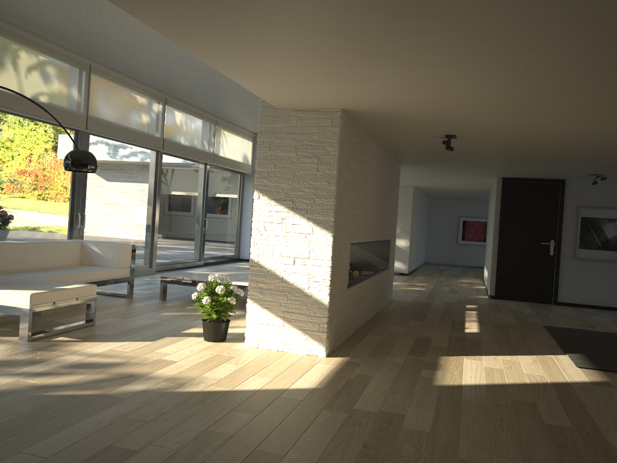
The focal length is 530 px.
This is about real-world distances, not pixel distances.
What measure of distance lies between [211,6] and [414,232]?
10.7 metres

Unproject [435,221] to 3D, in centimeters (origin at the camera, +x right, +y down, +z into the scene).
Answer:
(379, -9, 1588)

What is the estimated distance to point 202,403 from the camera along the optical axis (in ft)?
9.84

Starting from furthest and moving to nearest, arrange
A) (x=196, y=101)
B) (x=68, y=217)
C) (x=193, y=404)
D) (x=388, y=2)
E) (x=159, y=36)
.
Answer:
(x=196, y=101), (x=68, y=217), (x=159, y=36), (x=193, y=404), (x=388, y=2)

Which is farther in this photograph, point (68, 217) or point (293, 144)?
point (68, 217)

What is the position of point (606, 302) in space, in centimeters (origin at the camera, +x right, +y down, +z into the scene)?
(451, 118, 810)

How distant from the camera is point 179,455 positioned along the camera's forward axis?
2.34 m

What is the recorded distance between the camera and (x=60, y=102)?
22.1ft

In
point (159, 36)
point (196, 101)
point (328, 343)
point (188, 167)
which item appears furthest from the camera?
point (188, 167)

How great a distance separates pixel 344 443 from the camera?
2.58 metres

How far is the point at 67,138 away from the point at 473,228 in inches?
463

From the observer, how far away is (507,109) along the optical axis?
3.85m

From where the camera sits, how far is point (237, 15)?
2383 millimetres

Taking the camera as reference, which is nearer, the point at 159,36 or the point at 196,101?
the point at 159,36

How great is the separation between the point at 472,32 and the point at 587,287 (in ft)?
23.0

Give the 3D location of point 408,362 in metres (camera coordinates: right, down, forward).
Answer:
(0.79, 1.08, 4.22)

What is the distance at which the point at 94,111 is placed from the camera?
7361mm

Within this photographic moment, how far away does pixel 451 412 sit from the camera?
311 centimetres

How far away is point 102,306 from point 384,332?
3006 mm

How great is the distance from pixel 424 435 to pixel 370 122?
276 cm

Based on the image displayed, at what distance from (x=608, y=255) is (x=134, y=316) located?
22.5 ft

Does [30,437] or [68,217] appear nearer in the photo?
[30,437]

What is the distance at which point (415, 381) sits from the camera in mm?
3686
